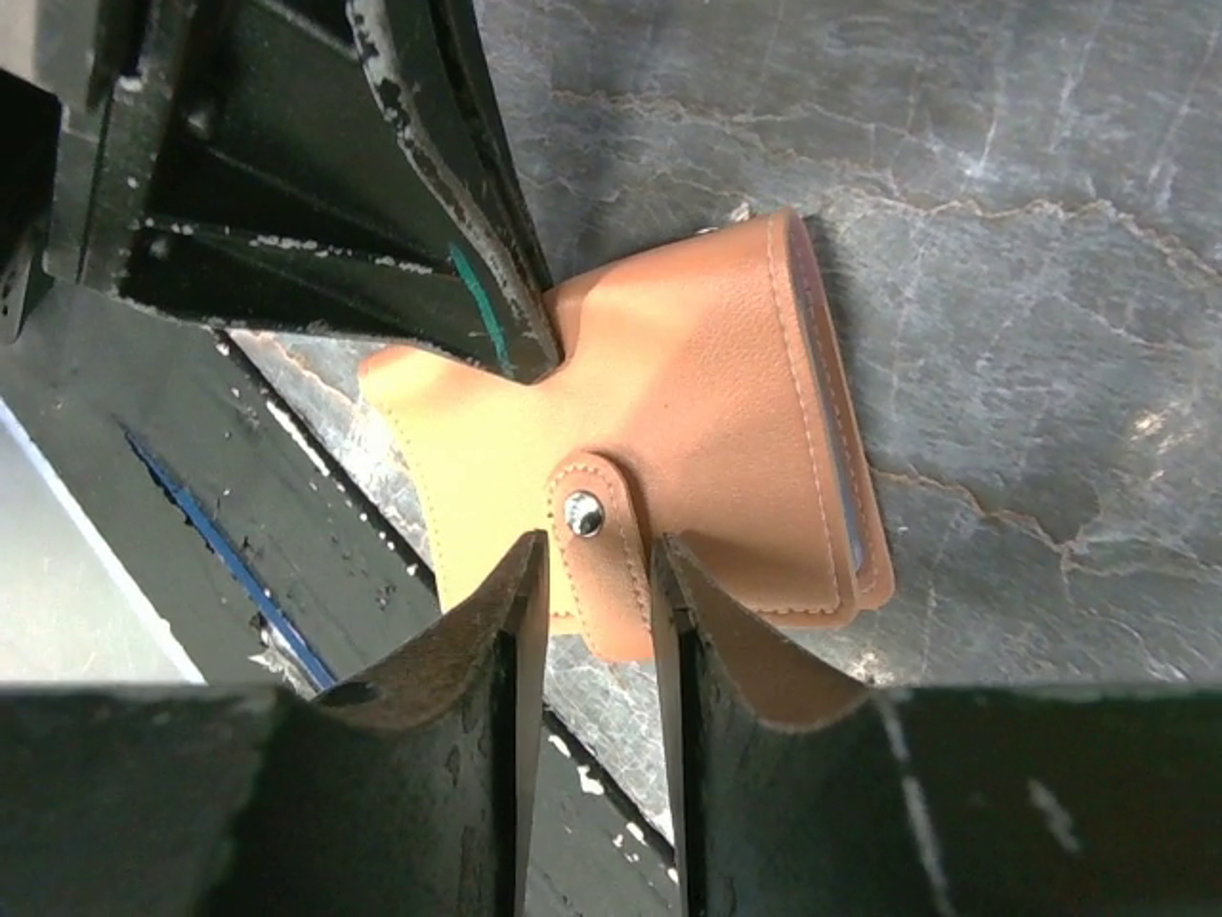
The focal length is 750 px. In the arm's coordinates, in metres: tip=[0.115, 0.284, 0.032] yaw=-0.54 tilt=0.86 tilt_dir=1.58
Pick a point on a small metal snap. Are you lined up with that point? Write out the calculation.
Small metal snap: pixel (583, 511)
Where the gripper would land if lowered vertically: (616, 539)
Error right in the image ≈ -0.008 m
Error up in the image ≈ 0.006 m
Image right, in the arm's axes = (cos(yaw), sin(yaw)) = (cos(-0.54), sin(-0.54)) = (0.858, -0.514)
Image up, in the arm's axes = (-sin(yaw), cos(yaw)) = (0.514, 0.858)
Move = error right × image right + error up × image up = -0.008 × (0.858, -0.514) + 0.006 × (0.514, 0.858) = (-0.004, 0.009) m
New position = tip + move = (0.115, 0.284) + (-0.004, 0.009) = (0.111, 0.293) m
Length of the move = √((-0.004)² + 0.009²) = 0.010 m
Lined up (within 0.02 m)? 0.010 < 0.02, so yes
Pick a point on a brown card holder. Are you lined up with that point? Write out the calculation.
Brown card holder: pixel (694, 409)
Where the gripper would land if lowered vertically: (616, 539)
Error right in the image ≈ 0.017 m
Error up in the image ≈ 0.028 m
Image right, in the arm's axes = (cos(yaw), sin(yaw)) = (cos(-0.54), sin(-0.54)) = (0.858, -0.514)
Image up, in the arm's axes = (-sin(yaw), cos(yaw)) = (0.514, 0.858)
Move = error right × image right + error up × image up = 0.017 × (0.858, -0.514) + 0.028 × (0.514, 0.858) = (0.029, 0.015) m
New position = tip + move = (0.115, 0.284) + (0.029, 0.015) = (0.144, 0.299) m
Length of the move = √(0.029² + 0.015²) = 0.033 m
Lined up (within 0.02 m)? 0.033 ≥ 0.02, so no
